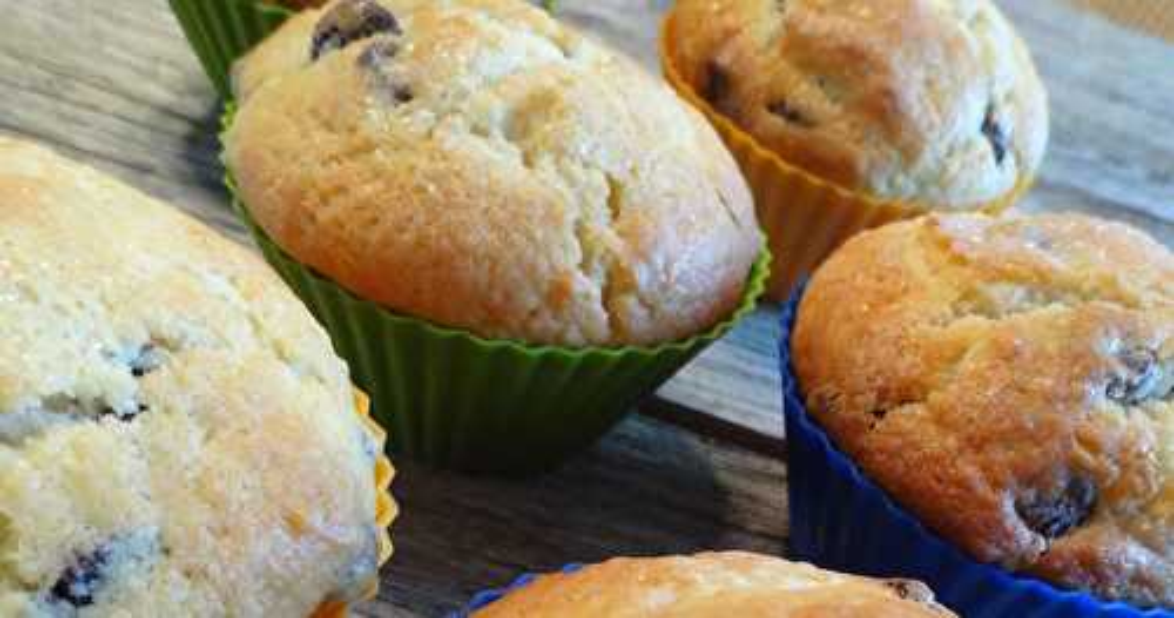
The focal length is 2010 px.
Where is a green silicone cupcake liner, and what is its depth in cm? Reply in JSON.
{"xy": [487, 374], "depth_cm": 26.5}
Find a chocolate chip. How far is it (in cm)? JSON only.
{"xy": [102, 569], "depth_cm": 20.3}
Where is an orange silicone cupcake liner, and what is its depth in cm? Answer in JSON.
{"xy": [797, 191], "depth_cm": 32.0}
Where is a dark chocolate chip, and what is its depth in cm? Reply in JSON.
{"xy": [1060, 508], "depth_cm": 24.8}
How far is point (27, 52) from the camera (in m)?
0.329
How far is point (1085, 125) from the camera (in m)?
0.416
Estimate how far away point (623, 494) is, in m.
0.286
